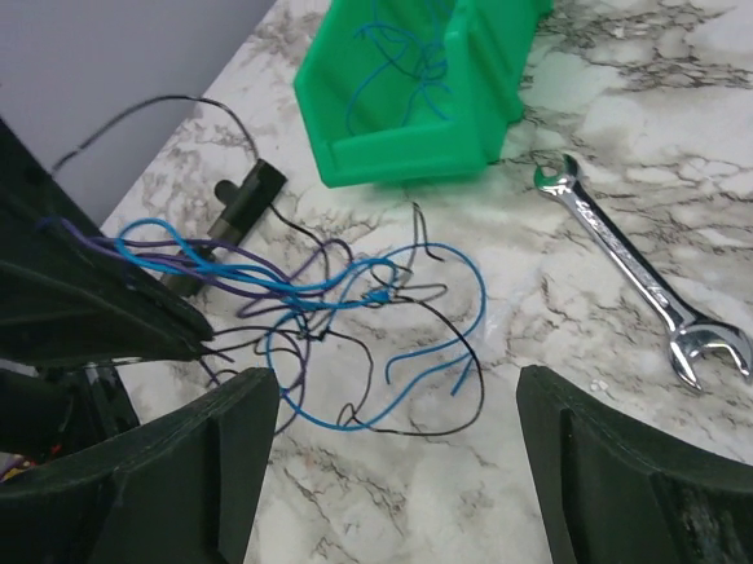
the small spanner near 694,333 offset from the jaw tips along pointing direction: 4 cm
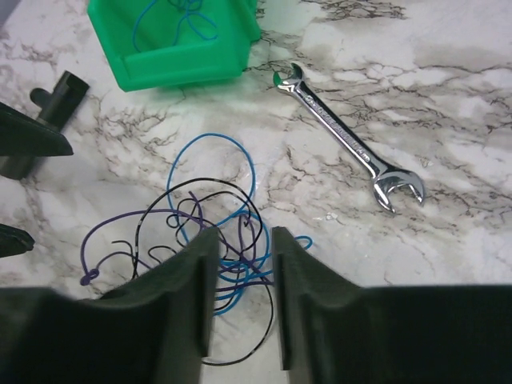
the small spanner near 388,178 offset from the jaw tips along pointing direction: 5 cm
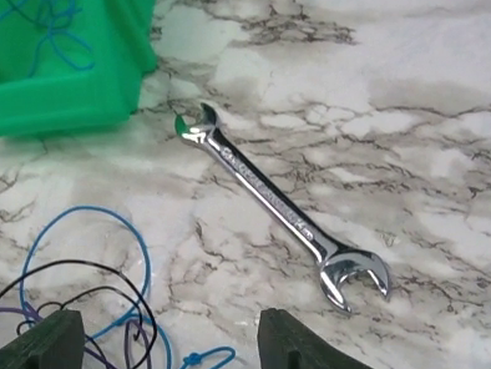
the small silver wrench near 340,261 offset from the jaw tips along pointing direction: 6 cm
